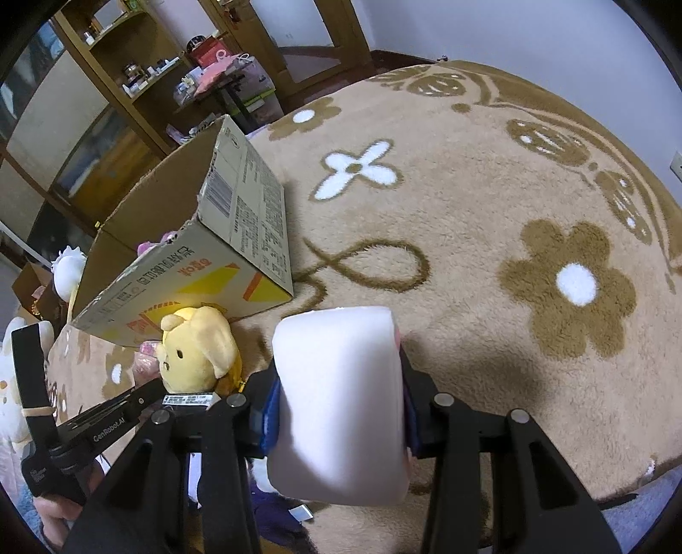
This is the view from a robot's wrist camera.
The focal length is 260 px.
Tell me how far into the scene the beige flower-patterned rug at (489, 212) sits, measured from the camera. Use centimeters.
17.9 cm.
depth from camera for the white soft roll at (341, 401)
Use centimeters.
8.1 cm.
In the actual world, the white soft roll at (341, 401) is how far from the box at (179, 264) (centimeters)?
12.7 cm.
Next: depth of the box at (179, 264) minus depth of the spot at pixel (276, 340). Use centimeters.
4.5 cm.
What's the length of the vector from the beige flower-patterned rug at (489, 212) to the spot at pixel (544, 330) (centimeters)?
9.9 cm.
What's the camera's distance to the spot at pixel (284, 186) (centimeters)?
27.8 cm.
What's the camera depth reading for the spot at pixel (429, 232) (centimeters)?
18.9 cm.
